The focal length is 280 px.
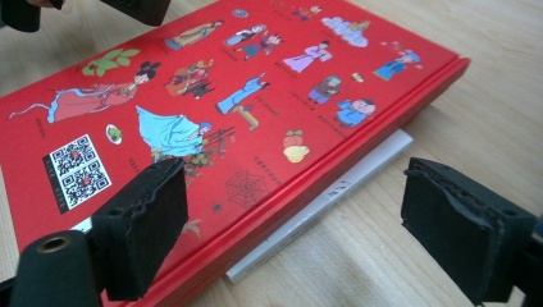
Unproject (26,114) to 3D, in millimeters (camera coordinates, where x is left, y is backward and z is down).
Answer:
(146, -164, -23)

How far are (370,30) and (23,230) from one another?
22.2 centimetres

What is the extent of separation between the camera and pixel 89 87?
174 mm

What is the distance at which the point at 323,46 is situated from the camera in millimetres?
180

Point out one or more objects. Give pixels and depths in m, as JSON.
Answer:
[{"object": "book", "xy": [211, 109], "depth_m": 0.157}, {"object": "QR code", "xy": [74, 169], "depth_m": 0.139}, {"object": "thin white booklet", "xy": [333, 192], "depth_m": 0.147}]

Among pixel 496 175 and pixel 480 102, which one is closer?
pixel 496 175

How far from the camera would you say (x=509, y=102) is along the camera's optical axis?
19.2cm

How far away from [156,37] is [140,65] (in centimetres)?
3.1

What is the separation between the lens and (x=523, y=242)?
0.195 ft

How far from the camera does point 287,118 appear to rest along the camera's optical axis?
0.491 ft

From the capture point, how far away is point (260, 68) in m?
0.17

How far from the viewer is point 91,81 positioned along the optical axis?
6.98 inches

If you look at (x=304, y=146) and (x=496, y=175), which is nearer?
(x=304, y=146)

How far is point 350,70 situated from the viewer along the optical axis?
0.546ft

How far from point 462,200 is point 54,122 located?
0.646 feet

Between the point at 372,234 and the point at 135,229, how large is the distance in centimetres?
12.3

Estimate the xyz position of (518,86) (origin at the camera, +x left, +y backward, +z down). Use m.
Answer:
(-0.179, -0.200, -0.049)
